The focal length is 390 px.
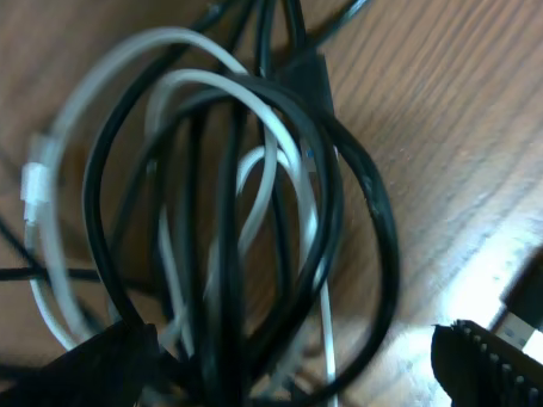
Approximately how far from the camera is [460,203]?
13.1 cm

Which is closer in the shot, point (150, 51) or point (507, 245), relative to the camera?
point (507, 245)

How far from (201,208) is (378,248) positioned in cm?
7.0

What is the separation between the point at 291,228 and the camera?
5.76 inches

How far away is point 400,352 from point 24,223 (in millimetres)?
166

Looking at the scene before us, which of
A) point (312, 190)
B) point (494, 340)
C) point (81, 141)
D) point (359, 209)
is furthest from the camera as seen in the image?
point (81, 141)

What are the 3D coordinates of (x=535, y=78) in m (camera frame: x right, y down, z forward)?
(0.088, -0.042, 0.122)

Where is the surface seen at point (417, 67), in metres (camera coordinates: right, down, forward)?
(0.051, -0.047, 0.132)

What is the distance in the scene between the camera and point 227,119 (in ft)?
0.484

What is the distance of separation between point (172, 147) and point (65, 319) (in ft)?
0.300

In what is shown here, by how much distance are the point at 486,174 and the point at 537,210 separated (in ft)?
0.068

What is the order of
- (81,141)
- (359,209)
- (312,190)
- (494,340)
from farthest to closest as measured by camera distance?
(81,141)
(359,209)
(312,190)
(494,340)

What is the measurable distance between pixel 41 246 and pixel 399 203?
0.499ft

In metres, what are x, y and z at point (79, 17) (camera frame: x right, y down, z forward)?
(-0.078, -0.076, 0.162)

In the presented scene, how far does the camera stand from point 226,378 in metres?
0.102

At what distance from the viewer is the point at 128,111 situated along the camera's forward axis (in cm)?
15.4

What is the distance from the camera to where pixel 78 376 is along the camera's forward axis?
2.88 inches

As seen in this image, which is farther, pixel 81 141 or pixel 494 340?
pixel 81 141

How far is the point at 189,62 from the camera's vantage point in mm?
151

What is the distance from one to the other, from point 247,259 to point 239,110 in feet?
0.185

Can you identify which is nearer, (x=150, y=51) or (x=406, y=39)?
(x=406, y=39)

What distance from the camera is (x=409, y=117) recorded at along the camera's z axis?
13.3 cm

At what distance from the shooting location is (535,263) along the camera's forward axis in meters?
0.126
